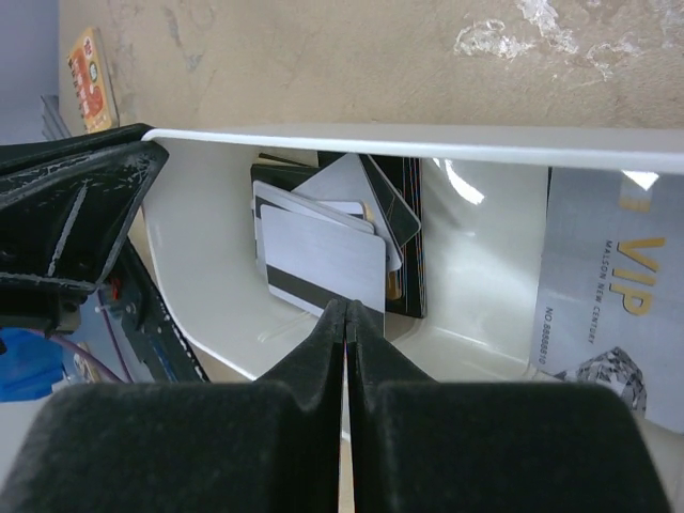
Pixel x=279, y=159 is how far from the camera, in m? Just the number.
0.234
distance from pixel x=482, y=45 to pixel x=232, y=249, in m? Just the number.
0.160
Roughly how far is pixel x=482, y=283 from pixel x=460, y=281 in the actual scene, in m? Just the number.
0.011
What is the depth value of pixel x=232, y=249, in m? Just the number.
0.237
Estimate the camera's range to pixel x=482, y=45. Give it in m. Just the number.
0.170
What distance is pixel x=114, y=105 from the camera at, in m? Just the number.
0.451
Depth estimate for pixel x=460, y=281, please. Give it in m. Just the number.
0.192
